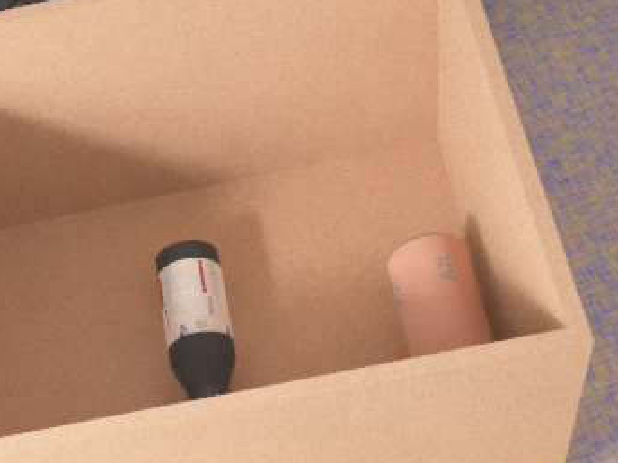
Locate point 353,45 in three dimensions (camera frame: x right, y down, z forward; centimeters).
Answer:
(2.9, -12.4, 87.7)

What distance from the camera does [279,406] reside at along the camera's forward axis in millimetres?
647

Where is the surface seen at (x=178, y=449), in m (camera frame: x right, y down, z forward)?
(-0.068, 0.115, 0.670)

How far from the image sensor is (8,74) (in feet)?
2.735

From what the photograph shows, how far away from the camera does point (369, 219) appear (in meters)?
0.952

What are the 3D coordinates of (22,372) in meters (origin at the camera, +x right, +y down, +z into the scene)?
(-0.206, 0.101, 0.908)

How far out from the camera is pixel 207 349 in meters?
0.856

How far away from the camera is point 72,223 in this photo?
97.3 cm

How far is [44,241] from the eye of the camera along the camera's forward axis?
38.04 inches

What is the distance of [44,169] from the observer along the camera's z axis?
3.033 ft

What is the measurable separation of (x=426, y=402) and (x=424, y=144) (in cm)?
34.6

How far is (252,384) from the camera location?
34.97 inches

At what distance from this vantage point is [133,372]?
90.1 cm
